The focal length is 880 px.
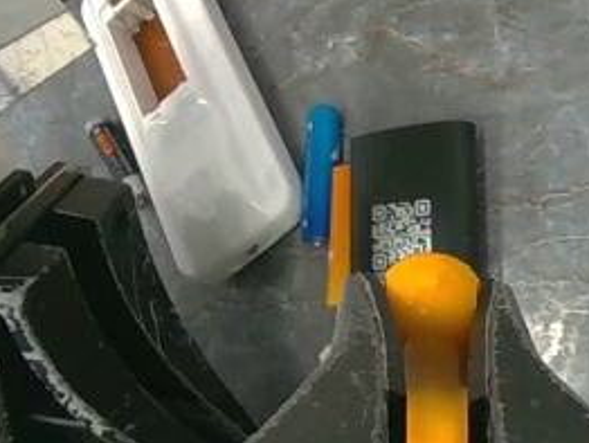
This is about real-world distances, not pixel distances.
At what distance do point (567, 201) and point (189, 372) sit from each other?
0.111 m

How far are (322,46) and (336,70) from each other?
11 millimetres

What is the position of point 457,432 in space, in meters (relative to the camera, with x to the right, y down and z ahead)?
(0.027, 0.034, 0.142)

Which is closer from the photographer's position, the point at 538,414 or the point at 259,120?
the point at 538,414

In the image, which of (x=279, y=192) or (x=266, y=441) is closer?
(x=266, y=441)

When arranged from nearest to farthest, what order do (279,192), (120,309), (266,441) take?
(266,441), (120,309), (279,192)

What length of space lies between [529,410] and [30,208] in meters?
0.156

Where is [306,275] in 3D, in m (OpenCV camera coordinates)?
(0.005, 0.017, 0.280)

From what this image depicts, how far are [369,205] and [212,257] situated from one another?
56 mm

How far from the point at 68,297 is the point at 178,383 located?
4.5 centimetres

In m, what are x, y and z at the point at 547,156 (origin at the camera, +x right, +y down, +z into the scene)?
(0.070, -0.018, 0.237)

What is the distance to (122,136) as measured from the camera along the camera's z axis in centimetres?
34.2

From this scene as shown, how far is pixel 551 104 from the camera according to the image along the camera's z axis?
23.9cm

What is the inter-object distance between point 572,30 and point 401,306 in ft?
0.460

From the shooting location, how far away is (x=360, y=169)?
0.841 feet

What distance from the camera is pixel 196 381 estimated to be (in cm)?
24.1

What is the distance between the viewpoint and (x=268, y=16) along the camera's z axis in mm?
310

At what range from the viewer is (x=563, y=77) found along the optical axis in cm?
23.9

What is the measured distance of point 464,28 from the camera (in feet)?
0.857

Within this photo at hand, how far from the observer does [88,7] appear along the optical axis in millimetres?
338

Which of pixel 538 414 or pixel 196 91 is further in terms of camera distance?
pixel 196 91

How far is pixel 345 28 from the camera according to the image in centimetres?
28.8

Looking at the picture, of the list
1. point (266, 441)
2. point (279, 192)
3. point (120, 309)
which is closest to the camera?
point (266, 441)
